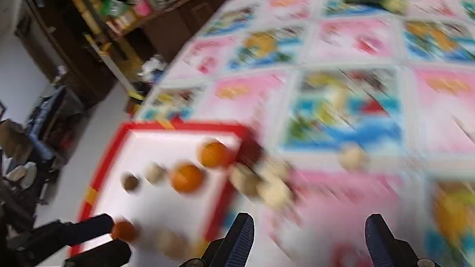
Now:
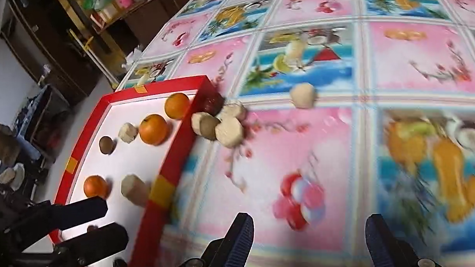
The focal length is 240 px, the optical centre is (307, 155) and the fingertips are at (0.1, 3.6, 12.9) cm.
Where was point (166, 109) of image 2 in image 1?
[198, 155]
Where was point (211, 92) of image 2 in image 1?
[249, 140]
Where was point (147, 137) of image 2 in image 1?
[179, 187]
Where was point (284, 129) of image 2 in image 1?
[333, 195]
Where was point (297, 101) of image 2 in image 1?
[346, 165]
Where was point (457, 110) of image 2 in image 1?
out of view
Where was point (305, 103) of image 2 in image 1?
[355, 168]
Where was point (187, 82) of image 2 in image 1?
[221, 127]
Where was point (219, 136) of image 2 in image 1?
[262, 196]
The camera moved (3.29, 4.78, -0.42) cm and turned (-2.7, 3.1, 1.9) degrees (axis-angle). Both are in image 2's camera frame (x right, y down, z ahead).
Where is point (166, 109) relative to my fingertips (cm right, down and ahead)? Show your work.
Match in image 1: (198, 155)
Lens distortion: too large to triangulate
Estimated depth ≈ 23.6 cm
Right of the camera ≈ -16.1 cm
Down from the camera ≈ -5.3 cm
From the fingertips = (right, down, depth) − fingertips = (-16.1, -5.3, 23.6) − (0.1, 3.6, 12.9) = (-16.2, -8.9, 10.7) cm
Is that point where the fingertips would close? no
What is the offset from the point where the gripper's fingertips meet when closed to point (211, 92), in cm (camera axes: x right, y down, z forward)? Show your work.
Match in image 1: (249, 140)
Lens distortion: too large to triangulate
Estimated depth ≈ 25.1 cm
Right of the camera ≈ -10.9 cm
Down from the camera ≈ -7.2 cm
From the fingertips = (right, down, depth) − fingertips = (-10.9, -7.2, 25.1) − (0.1, 3.6, 12.9) = (-11.0, -10.8, 12.2) cm
Is that point where the fingertips would close? no
